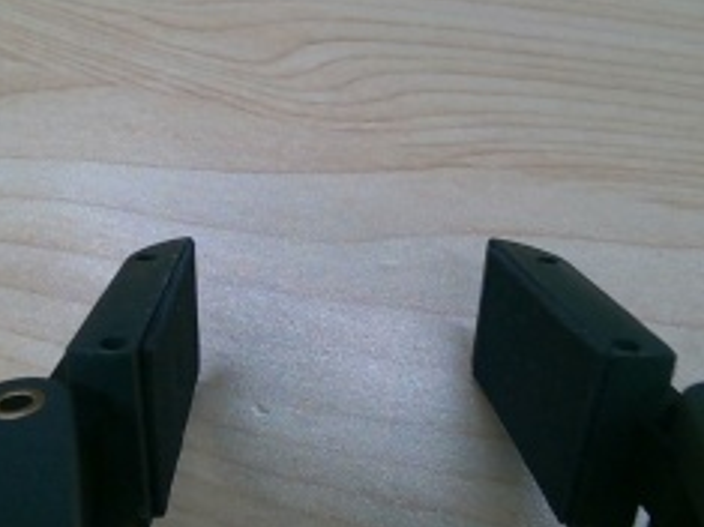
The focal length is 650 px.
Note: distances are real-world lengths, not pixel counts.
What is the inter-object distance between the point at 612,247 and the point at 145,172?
0.307 feet

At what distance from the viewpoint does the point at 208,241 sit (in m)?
0.126

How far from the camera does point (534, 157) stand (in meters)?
0.137

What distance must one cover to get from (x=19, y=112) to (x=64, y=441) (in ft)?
0.360

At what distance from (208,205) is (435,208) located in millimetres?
45

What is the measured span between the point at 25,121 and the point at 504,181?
105 millimetres

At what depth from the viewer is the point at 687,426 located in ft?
0.222

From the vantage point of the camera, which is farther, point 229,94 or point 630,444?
point 229,94

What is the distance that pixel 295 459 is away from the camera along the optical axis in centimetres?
10.6

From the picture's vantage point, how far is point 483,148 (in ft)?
0.452

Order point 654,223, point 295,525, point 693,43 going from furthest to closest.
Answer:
1. point 693,43
2. point 654,223
3. point 295,525

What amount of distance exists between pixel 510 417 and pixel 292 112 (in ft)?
0.262

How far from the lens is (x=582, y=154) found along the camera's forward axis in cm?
13.7

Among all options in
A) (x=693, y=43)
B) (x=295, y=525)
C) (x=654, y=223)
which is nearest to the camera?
(x=295, y=525)

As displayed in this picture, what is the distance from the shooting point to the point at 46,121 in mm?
140

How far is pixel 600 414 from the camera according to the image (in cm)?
7.2

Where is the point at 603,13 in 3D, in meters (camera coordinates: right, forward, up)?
(0.058, 0.157, 0.058)

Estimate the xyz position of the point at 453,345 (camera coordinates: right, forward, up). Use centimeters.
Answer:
(1.7, 11.7, -1.4)

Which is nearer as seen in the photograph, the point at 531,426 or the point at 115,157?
the point at 531,426

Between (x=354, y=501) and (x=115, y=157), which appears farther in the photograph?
(x=115, y=157)

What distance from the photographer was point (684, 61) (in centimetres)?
15.0

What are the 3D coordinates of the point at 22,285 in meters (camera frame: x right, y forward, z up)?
(-0.064, 0.120, -0.004)

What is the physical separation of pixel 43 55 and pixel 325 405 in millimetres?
110
